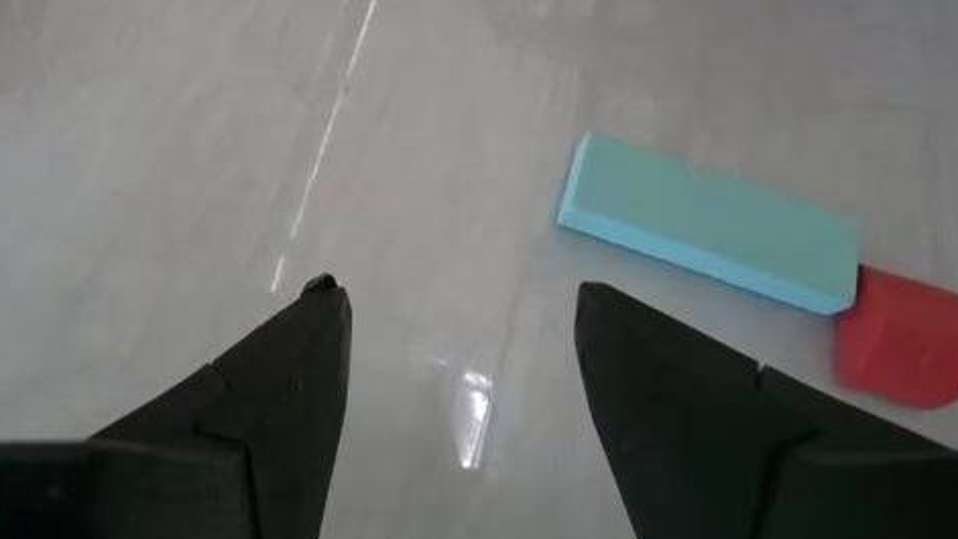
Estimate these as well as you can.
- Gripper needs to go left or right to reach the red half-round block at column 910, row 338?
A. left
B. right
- B
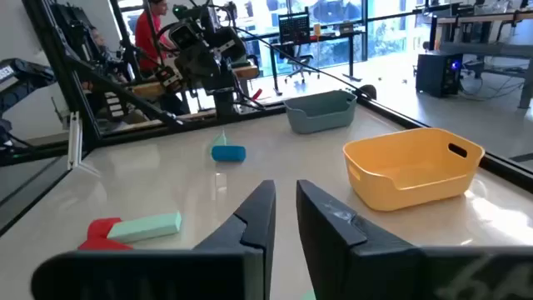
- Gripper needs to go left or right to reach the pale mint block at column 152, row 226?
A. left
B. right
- A
